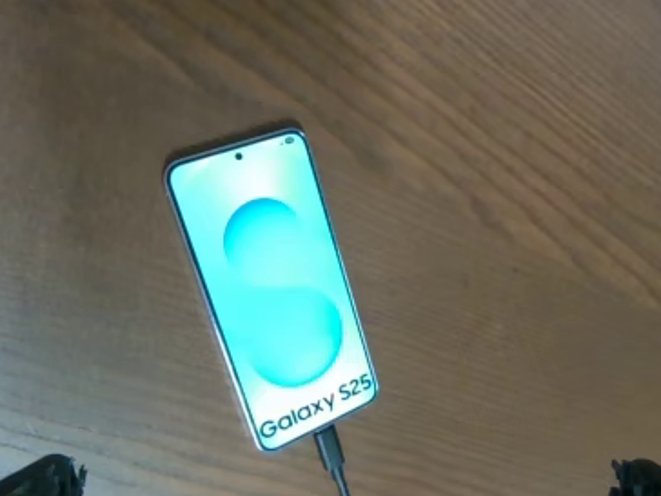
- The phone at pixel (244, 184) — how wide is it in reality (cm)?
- ~6.8 cm.
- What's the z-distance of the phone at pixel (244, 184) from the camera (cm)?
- ~26.7 cm.
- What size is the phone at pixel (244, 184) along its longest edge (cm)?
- ~14.4 cm.
